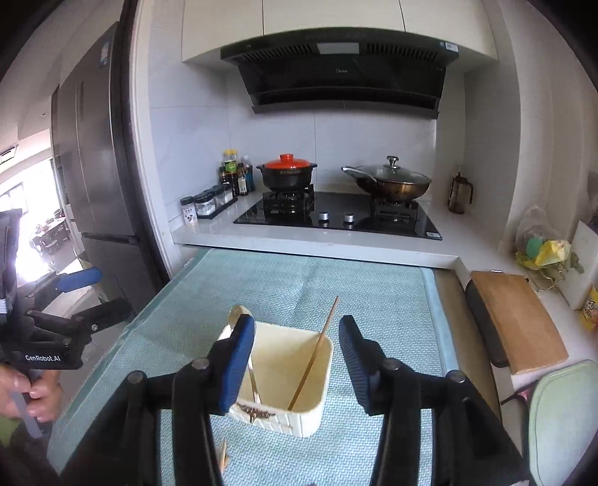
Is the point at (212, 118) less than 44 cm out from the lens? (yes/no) no
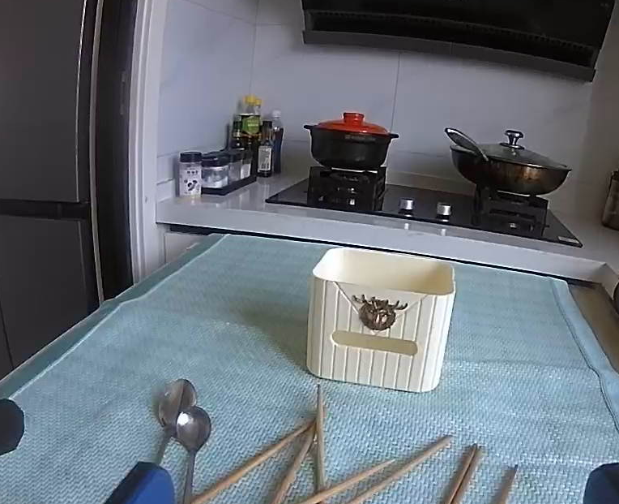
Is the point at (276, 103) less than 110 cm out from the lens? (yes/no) no
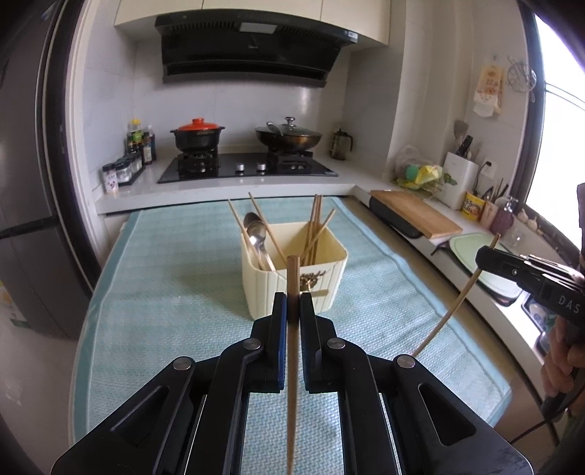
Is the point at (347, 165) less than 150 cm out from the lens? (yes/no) yes
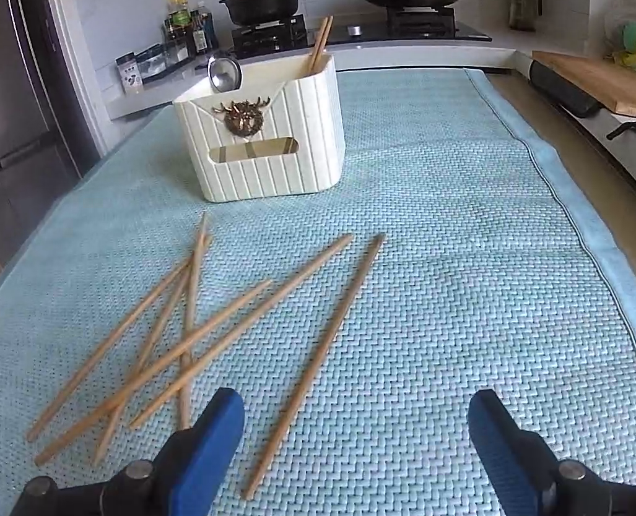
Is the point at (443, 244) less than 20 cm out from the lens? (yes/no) no
